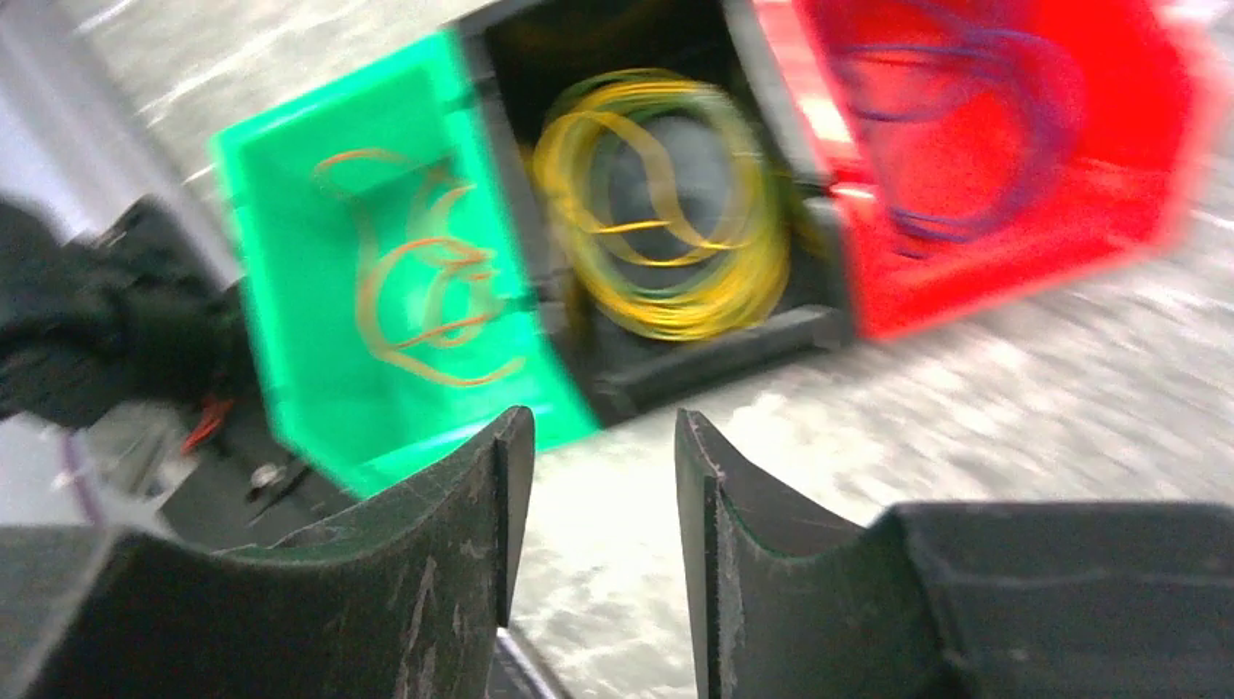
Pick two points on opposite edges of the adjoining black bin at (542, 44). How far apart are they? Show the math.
Actual size ≈ 11.4 cm
Opposite edges: (516, 224), (804, 136)
Apparent size = √((804 − 516)² + (224 − 136)²) = 301 px
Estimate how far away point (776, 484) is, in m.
0.097
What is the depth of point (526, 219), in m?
0.251
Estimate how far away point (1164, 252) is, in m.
0.273
